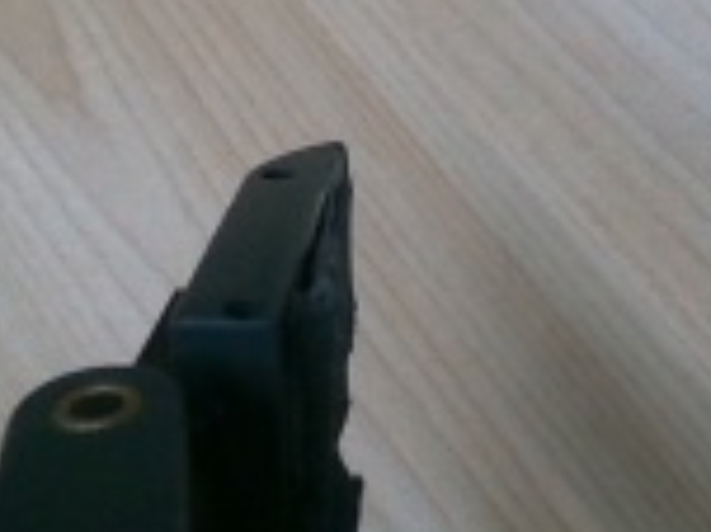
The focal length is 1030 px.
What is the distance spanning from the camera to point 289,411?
76 mm

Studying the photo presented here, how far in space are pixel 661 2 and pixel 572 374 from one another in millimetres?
58

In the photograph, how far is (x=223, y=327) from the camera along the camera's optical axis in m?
0.07

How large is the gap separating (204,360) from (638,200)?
8.9 cm

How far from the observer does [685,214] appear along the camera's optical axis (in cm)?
14.3

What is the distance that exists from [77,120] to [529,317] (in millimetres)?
80

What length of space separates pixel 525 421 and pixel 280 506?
72 mm

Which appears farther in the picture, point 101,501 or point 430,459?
point 430,459

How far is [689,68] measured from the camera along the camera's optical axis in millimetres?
146

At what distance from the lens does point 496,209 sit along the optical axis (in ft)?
0.49

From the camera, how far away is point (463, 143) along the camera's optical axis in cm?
15.2

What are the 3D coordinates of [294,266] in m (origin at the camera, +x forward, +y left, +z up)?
(0.080, 0.004, 0.000)

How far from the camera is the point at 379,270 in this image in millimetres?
152

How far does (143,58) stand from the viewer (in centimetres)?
16.9

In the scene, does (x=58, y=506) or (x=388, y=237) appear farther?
(x=388, y=237)

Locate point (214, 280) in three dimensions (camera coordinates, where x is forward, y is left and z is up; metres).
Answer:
(0.079, 0.010, -0.001)

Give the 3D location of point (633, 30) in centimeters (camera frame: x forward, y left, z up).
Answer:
(15.0, -4.2, 3.6)

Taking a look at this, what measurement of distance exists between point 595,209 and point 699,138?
1.8 cm

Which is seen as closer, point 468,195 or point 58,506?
point 58,506

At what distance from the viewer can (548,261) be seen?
0.479ft

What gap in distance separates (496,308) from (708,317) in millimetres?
29
